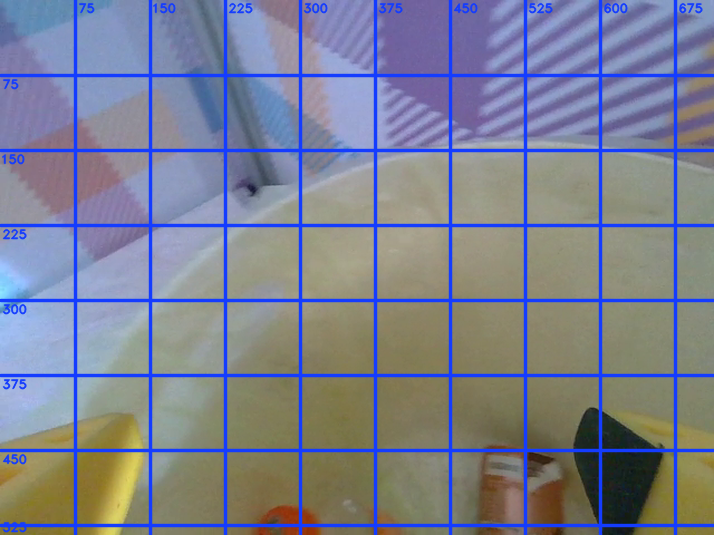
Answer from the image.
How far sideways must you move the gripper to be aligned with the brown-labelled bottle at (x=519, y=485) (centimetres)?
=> 11.4 cm right
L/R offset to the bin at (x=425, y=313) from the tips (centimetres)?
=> 3.7 cm right
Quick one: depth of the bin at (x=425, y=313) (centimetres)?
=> ~23.5 cm
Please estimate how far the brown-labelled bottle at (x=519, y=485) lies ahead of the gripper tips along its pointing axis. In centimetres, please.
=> ~13.7 cm
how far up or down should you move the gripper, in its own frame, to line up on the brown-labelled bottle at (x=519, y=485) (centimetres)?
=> 19.5 cm down
